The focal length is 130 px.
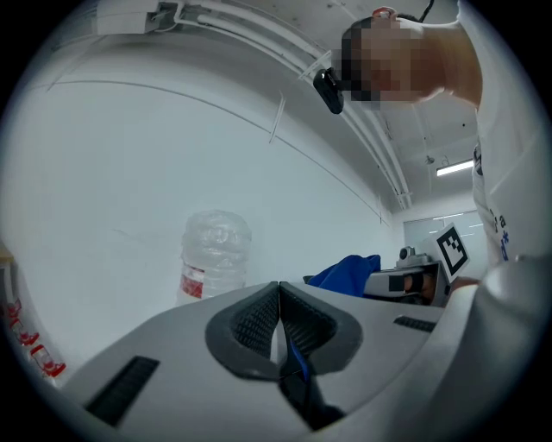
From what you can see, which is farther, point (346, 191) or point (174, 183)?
point (346, 191)

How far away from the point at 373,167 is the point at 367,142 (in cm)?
122.2

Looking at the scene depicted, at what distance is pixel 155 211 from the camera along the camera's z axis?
0.47m

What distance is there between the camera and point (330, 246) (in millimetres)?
1105

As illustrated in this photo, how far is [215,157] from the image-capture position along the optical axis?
66.1cm

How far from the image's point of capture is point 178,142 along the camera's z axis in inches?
21.69

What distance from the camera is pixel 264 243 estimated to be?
75.7 cm

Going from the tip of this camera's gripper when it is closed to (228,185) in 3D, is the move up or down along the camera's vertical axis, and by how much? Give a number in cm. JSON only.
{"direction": "up", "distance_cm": 24.2}

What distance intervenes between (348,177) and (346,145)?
617 mm

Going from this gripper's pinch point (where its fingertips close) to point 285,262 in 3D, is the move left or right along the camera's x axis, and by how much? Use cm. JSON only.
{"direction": "right", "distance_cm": 4.4}

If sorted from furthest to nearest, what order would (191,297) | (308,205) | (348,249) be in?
1. (348,249)
2. (308,205)
3. (191,297)

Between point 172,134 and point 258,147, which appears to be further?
point 258,147

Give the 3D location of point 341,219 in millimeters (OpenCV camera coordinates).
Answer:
(675, 6, 1272)

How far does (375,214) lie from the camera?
6.511ft

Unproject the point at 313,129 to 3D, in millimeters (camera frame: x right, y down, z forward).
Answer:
(411, -1017, 1270)

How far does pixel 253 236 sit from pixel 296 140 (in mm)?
931

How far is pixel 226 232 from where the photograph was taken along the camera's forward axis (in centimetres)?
40.6

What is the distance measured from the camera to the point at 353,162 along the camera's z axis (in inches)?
68.05

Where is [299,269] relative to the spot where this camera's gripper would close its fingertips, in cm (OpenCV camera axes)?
(15.1, 30.3, 76.4)

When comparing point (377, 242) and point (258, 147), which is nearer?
point (258, 147)

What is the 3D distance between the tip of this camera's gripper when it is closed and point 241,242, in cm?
35.5

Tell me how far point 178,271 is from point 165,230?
0.20 meters

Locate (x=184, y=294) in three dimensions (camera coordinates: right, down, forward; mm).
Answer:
(-306, 250, 340)

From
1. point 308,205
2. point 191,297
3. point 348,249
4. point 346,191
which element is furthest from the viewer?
point 346,191

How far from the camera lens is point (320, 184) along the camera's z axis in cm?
114.5

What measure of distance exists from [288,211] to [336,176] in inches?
33.81

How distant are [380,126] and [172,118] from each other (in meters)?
1.95
